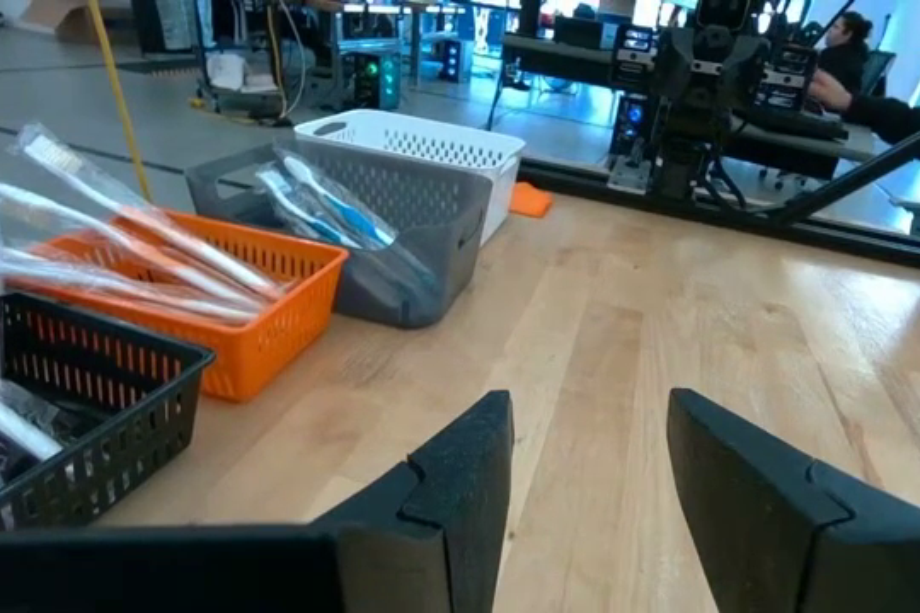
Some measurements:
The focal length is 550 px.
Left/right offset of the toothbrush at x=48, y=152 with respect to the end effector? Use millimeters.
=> left by 322 millimeters
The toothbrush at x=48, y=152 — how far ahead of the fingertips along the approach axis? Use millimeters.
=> 265 millimeters
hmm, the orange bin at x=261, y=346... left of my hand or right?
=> left
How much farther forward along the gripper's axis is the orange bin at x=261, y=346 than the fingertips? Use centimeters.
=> 17.3 centimeters
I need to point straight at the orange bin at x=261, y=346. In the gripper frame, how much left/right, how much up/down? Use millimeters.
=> left by 158 millimeters, down by 62 millimeters
